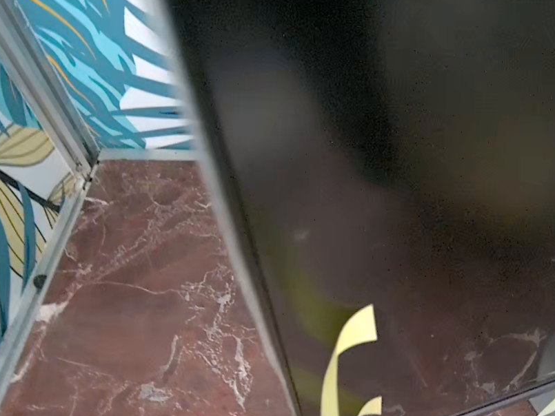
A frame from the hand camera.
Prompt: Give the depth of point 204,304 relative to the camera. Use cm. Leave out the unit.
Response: 52.0

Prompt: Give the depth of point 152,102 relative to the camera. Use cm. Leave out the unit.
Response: 64.3

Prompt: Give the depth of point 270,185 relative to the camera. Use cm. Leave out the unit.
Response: 10.5

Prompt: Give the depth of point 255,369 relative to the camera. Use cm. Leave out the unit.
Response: 46.6

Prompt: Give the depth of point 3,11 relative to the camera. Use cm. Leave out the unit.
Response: 55.0

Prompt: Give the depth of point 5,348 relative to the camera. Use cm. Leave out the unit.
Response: 57.5

